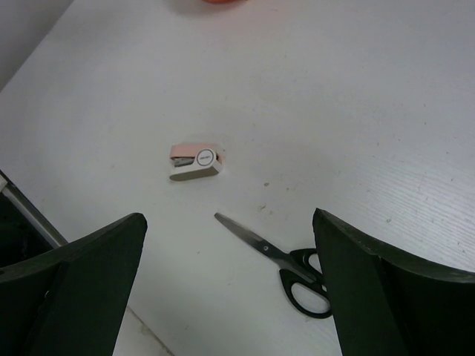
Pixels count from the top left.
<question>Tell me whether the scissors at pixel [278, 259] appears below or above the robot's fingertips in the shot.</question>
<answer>below</answer>
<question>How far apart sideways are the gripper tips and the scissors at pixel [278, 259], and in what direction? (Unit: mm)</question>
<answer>right by 46 millimetres</answer>
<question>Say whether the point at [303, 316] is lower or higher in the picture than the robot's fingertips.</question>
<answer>lower</answer>
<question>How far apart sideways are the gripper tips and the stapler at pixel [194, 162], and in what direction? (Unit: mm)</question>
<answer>left by 45 millimetres</answer>
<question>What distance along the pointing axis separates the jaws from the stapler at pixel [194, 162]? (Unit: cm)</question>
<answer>15.3 centimetres</answer>
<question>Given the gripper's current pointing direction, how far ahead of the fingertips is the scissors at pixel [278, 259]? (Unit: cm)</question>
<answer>5.0 centimetres</answer>
